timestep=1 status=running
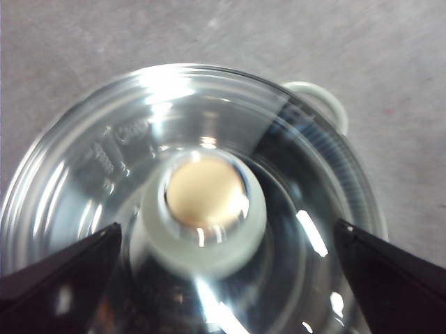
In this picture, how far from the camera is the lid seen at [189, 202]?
approx. 16.0 cm
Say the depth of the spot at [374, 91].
approx. 43.8 cm
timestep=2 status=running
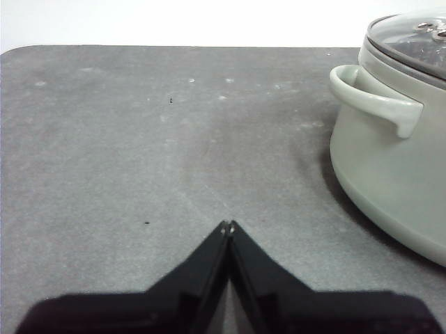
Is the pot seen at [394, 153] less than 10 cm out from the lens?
no
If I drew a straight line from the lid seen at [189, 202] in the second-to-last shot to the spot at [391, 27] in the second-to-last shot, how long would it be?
approx. 48.2 cm
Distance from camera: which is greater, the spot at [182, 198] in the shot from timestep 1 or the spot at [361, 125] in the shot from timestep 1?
the spot at [361, 125] in the shot from timestep 1
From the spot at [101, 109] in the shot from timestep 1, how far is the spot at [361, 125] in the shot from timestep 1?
approx. 32.2 cm
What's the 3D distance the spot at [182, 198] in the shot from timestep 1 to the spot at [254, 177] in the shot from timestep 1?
approx. 4.8 cm
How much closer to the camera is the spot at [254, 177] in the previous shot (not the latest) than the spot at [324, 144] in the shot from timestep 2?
19.5 cm
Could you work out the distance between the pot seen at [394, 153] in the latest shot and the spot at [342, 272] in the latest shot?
approx. 9.5 cm
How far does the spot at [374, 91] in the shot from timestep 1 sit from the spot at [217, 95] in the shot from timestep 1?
approx. 27.9 cm
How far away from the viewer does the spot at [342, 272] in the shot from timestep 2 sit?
approx. 23.7 cm
